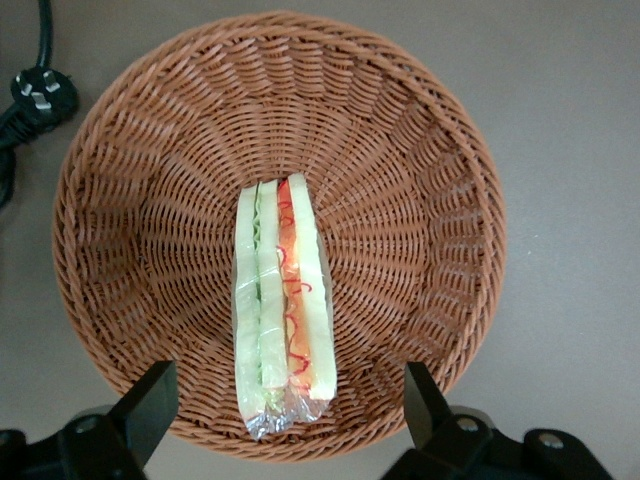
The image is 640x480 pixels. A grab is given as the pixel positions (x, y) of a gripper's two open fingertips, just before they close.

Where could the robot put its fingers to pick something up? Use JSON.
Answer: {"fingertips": [[219, 352], [350, 344]]}

